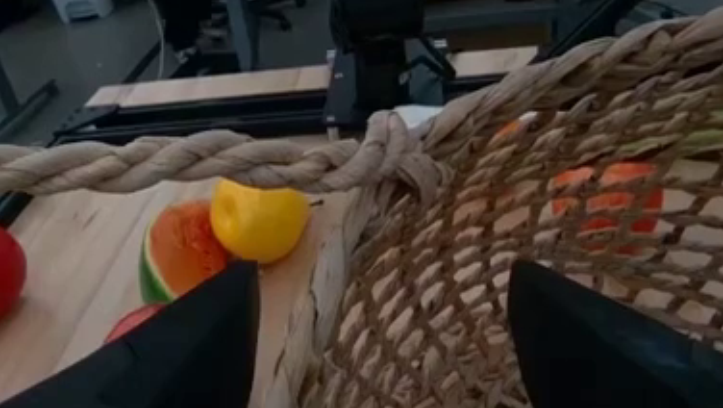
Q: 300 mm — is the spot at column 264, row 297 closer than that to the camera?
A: no
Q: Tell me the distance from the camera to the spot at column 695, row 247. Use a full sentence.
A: The estimated depth of the spot at column 695, row 247 from the camera is 321 mm.
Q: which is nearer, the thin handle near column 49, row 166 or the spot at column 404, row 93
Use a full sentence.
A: The nearer to the camera, of the thin handle near column 49, row 166 and the spot at column 404, row 93, is the thin handle near column 49, row 166.
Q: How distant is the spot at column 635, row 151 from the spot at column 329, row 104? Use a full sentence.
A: Measured point to point, the spot at column 329, row 104 and the spot at column 635, row 151 are 439 mm apart.
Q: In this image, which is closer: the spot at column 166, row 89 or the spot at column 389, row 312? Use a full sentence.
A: For the spot at column 166, row 89 versus the spot at column 389, row 312, closer to the camera is the spot at column 389, row 312.
